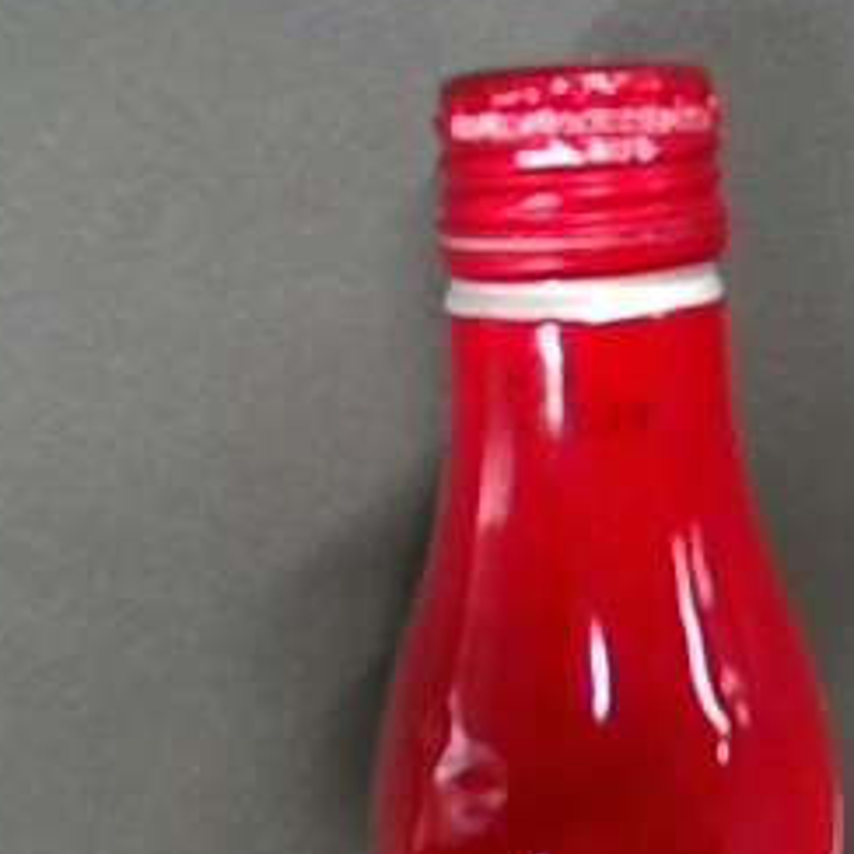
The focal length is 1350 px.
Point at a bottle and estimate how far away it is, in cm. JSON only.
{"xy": [607, 768], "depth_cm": 12.3}
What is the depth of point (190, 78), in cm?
14.8
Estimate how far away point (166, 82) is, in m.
0.148
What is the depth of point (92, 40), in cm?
14.7
